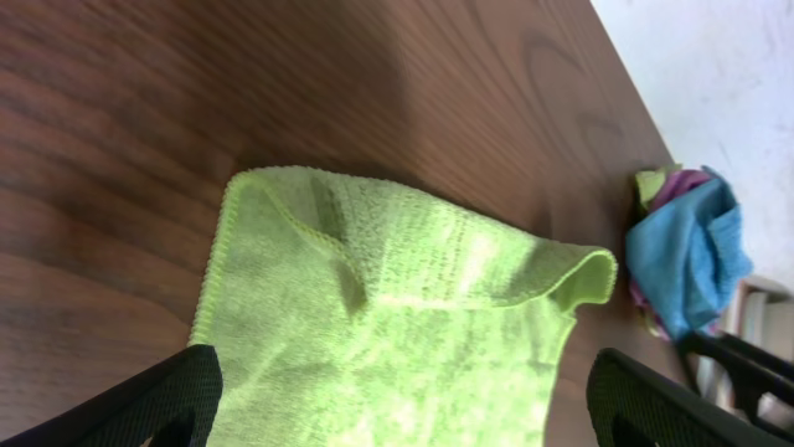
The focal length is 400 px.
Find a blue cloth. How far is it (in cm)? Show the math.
Position in the image: (687, 261)
Opposite edges: (665, 206), (726, 305)
Apparent size = √((726 − 665)² + (305 − 206)²) = 116 px
True size ≈ 12.8 cm
Depth = focal length × true size ÷ apparent size = 400 × 12.8 ÷ 116 = 44.1 cm
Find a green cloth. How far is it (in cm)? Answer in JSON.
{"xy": [385, 316], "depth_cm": 21.5}
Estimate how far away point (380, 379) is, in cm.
21.7
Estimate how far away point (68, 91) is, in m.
0.12
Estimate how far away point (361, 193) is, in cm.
19.0
